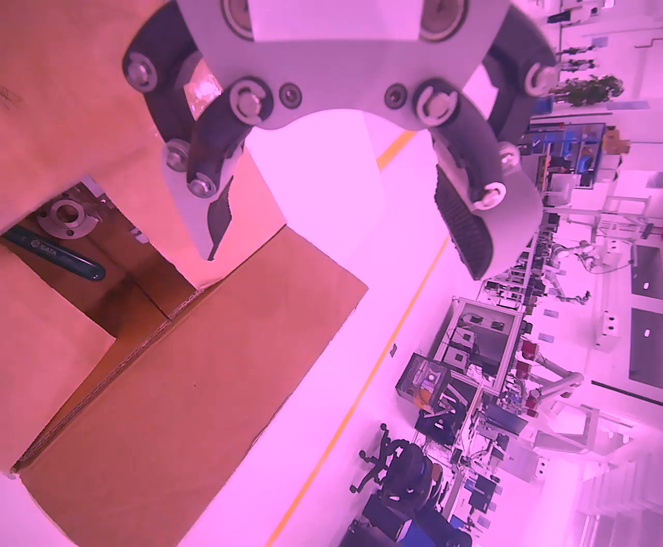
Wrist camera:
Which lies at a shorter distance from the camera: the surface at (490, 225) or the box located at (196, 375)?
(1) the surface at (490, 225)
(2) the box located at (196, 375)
1
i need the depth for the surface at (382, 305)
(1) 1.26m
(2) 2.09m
2
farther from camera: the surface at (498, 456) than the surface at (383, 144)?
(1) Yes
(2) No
1
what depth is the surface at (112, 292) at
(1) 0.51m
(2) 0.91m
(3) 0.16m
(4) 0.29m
4
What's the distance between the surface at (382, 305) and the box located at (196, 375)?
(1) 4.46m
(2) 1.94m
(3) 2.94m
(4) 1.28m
2
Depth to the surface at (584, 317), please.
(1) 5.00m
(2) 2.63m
1
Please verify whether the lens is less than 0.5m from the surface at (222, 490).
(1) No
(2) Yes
1
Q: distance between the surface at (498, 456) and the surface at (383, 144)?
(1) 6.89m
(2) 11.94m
1
